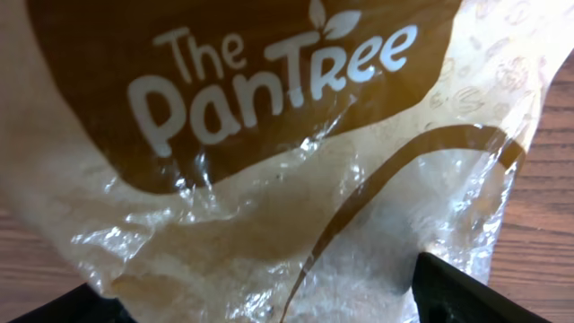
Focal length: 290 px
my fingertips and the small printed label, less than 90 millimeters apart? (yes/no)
Yes

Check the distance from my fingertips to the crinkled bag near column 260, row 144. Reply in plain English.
About 42 millimeters straight-line.

